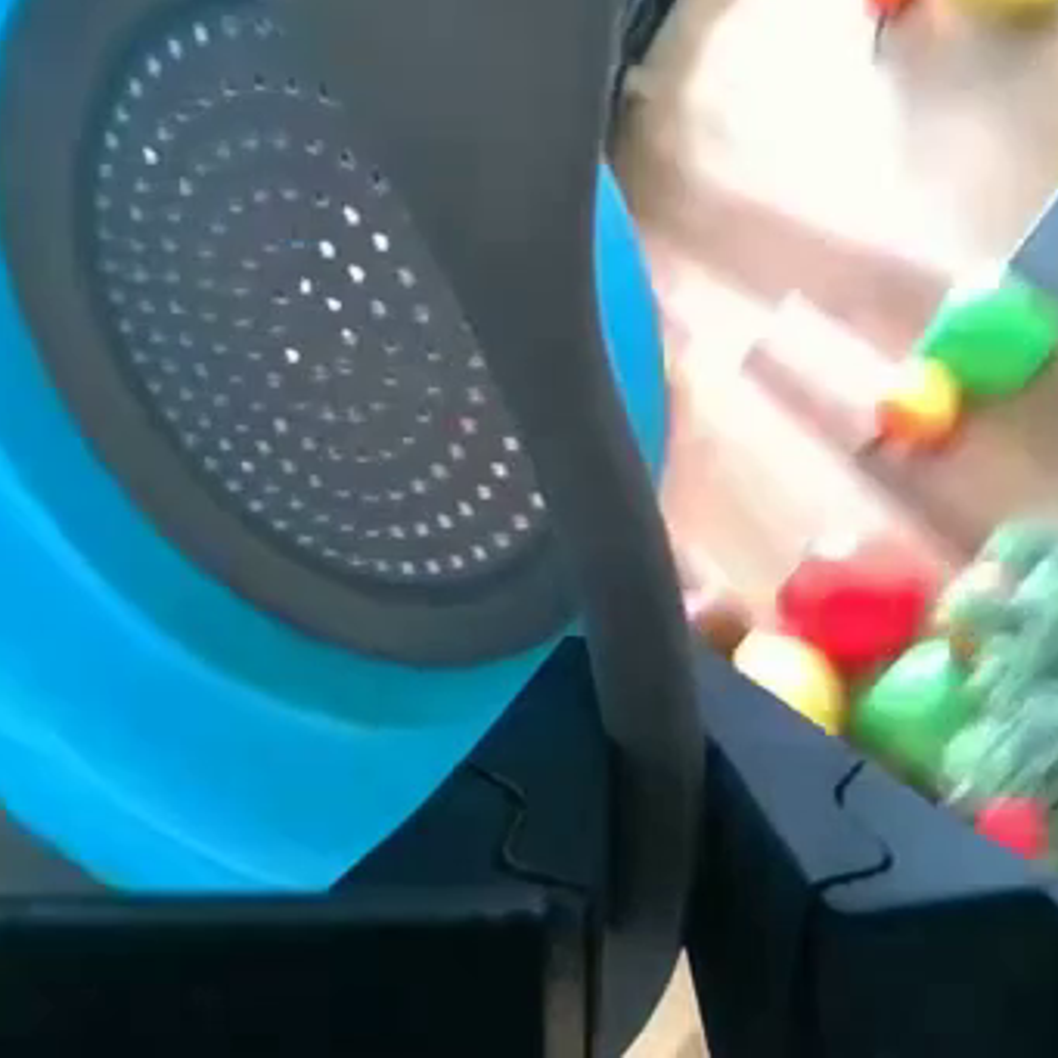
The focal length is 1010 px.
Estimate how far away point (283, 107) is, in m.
0.140
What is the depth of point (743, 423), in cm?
49.3
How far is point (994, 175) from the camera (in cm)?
41.8
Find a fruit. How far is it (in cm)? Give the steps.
Position in the image: (994, 333)
Edges: (942, 301), (1043, 368)
Span in the image = √((1043 − 942)² + (368 − 301)²) = 121 px
Real span ≈ 4.5 cm
Distance from the camera = focal length × real span / span in the image = 1010 × 4.5 / 121 = 37.6 cm
